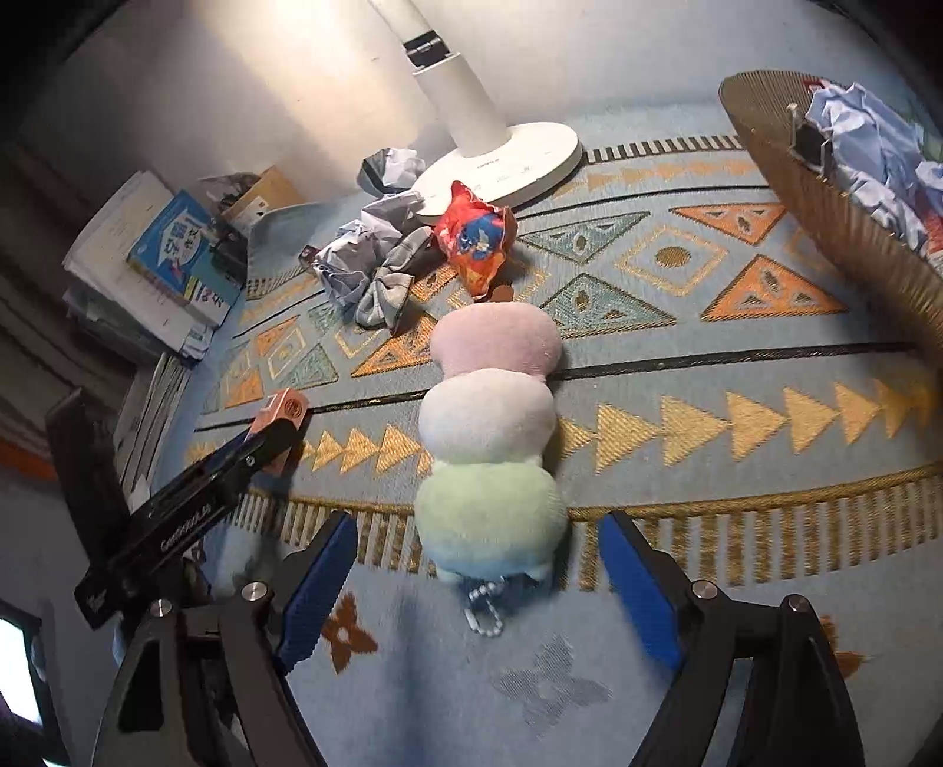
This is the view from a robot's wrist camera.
Length of the plush @ [493, 413] (longest side)? Tell me briefly.
2in.
Give me the range from the camera to the plush @ [493, 413]. Tell me briefly.
Around 5in.
Need depth of the small orange box @ [286, 403] from the camera. Tell me briefly.
Depth: 8in.
The plush @ [493, 413] less wide than 3.2in? Answer yes or no.
Yes
